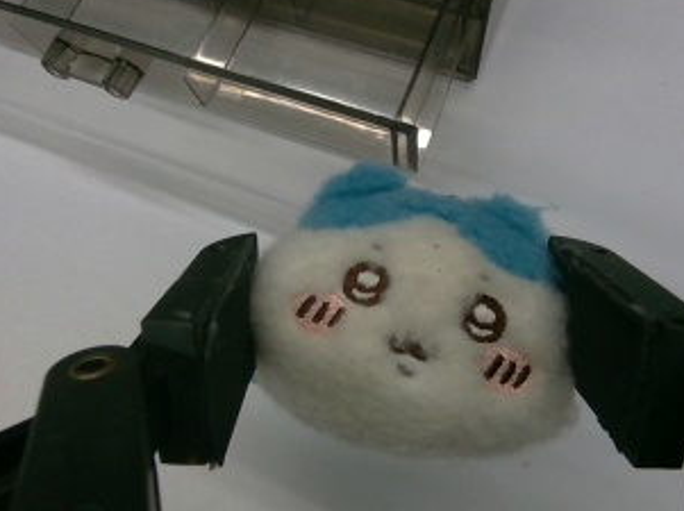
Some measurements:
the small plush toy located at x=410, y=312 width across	4.8 centimetres
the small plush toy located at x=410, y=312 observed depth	6.9 centimetres
